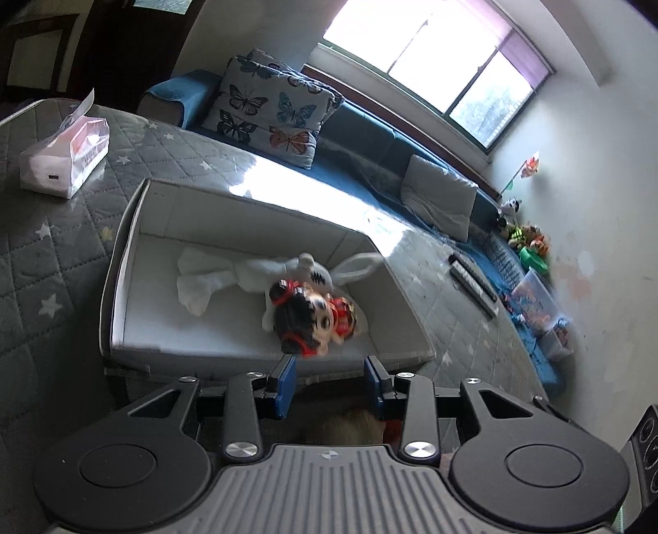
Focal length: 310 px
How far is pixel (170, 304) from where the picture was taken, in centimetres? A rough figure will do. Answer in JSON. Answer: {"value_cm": 24}
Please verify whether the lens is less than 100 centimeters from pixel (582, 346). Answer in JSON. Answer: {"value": false}
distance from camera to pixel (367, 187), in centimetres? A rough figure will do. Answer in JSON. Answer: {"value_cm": 175}
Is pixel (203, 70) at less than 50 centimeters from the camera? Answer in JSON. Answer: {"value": false}
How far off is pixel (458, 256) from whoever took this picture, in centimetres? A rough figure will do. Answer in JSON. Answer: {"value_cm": 74}
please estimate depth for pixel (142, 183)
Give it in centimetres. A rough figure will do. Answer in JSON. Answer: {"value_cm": 23}
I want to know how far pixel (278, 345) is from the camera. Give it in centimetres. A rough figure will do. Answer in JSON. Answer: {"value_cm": 28}
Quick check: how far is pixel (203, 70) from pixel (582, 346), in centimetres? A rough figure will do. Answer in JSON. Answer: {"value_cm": 292}
